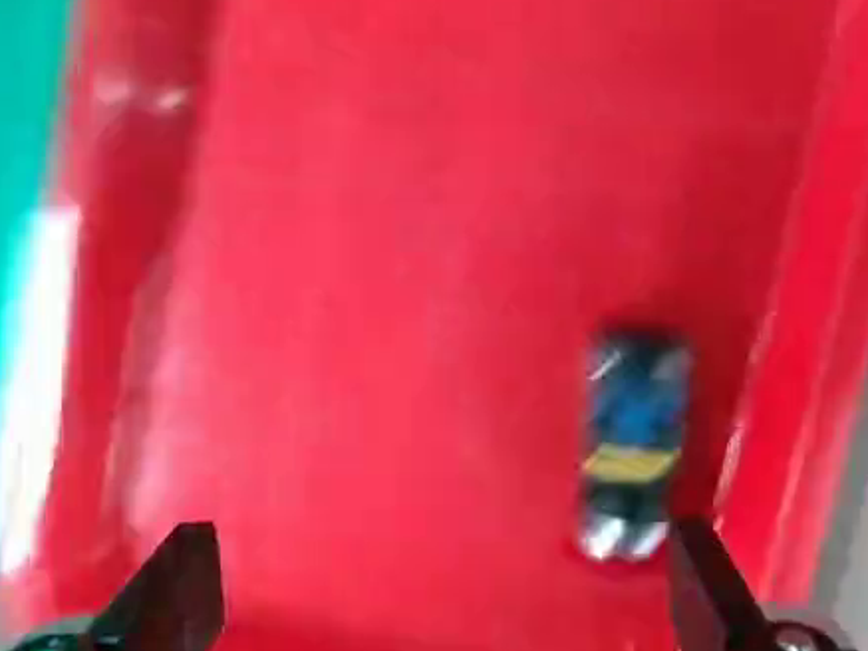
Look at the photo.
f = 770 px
In gripper-forward terms, how far away is the red tray @ (471, 72) from the tips (centimetres)? Roughly is fine.
12

In its own camera frame, must the tool tip rise or drop to point straight at the red tray @ (471, 72)?
up

